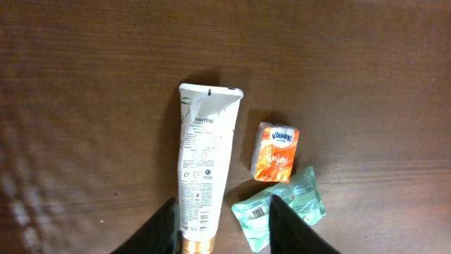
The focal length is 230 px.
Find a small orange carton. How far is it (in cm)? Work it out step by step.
Position in the image: (277, 136)
Edges: (268, 181), (280, 125)
Size in the image = √((280 − 268)² + (181 − 125)²) = 57 px
Physical size ≈ 7.7 cm
Depth = focal length × physical size / size in the image = 230 × 7.7 / 57 = 31.1 cm
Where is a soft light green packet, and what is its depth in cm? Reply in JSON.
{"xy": [298, 192], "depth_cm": 31.1}
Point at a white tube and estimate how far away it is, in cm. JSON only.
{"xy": [210, 102], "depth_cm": 26.2}
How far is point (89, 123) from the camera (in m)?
0.262
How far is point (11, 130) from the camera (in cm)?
24.6
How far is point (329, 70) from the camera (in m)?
0.315
